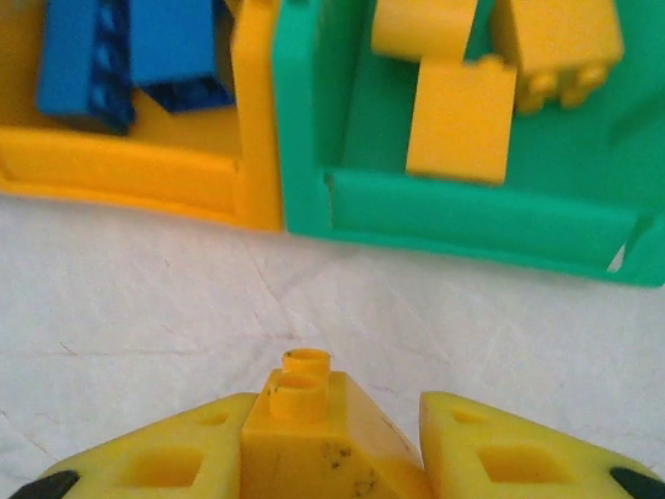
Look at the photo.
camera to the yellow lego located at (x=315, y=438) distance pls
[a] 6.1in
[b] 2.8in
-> b
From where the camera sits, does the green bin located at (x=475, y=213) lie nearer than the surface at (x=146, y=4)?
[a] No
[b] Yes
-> b
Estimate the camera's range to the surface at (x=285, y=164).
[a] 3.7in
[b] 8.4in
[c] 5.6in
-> c
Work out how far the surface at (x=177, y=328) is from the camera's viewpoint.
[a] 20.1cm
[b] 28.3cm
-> a
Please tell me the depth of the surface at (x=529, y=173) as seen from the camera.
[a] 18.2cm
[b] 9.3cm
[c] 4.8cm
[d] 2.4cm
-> a
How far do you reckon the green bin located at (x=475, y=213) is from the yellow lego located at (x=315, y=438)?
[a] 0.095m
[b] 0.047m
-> a
